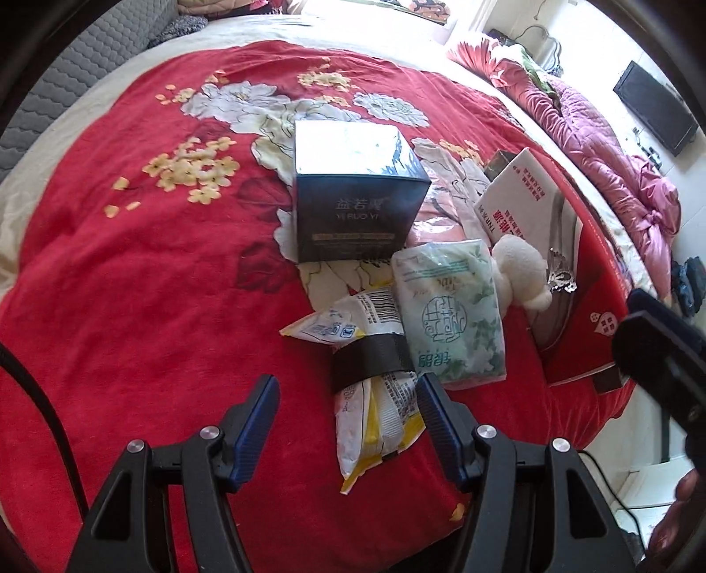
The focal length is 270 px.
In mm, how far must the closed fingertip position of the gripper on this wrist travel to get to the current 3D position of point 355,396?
17

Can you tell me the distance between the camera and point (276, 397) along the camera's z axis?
113 millimetres

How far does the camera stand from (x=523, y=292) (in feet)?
0.471

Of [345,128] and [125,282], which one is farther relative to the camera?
[345,128]

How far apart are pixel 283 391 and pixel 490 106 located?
710mm

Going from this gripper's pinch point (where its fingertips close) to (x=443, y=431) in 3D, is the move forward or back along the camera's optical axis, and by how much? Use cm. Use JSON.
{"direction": "back", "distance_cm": 5.0}

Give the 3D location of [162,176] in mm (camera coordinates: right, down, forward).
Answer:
(-155, -108, 164)

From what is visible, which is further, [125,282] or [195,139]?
[195,139]

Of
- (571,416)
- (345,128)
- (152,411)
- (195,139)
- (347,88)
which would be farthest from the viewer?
(347,88)

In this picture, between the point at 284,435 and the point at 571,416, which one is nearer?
the point at 284,435

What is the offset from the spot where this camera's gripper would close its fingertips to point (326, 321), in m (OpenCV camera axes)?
(-0.012, -0.028, 0.006)

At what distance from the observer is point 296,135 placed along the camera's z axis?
140 millimetres

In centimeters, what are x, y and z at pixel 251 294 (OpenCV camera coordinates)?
(-5.8, -0.8, 15.1)

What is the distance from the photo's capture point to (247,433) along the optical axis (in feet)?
0.254

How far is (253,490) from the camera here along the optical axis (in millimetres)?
104

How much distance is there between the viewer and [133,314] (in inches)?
4.76

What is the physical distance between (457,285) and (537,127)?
0.887m

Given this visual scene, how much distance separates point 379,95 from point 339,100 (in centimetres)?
8.4

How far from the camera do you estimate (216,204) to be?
168mm

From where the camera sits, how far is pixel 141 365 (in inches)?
4.48

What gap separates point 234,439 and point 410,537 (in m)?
0.129

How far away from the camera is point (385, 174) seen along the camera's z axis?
130mm

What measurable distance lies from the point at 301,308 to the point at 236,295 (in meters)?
0.039

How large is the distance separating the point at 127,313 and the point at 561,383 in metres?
0.309

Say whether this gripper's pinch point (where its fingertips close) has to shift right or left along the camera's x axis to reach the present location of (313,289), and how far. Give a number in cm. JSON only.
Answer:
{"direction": "left", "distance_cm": 2.2}

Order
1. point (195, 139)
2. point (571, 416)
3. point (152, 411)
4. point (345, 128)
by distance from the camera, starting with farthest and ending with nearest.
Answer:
point (195, 139)
point (571, 416)
point (345, 128)
point (152, 411)

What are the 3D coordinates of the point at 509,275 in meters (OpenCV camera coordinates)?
(0.099, -0.021, 0.147)
